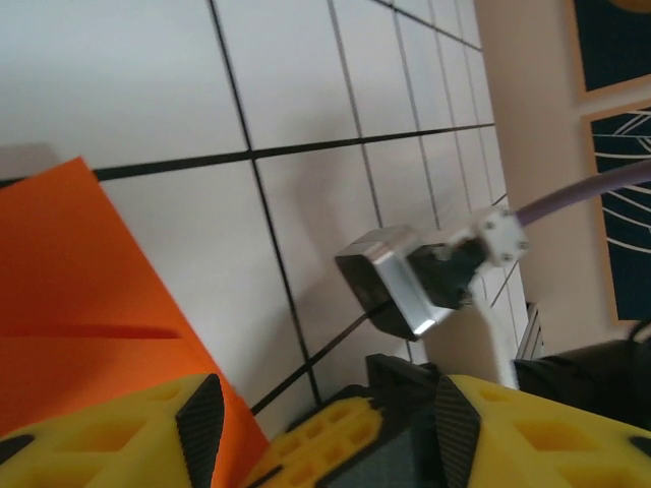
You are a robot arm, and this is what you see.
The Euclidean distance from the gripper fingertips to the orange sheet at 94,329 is 69 mm.
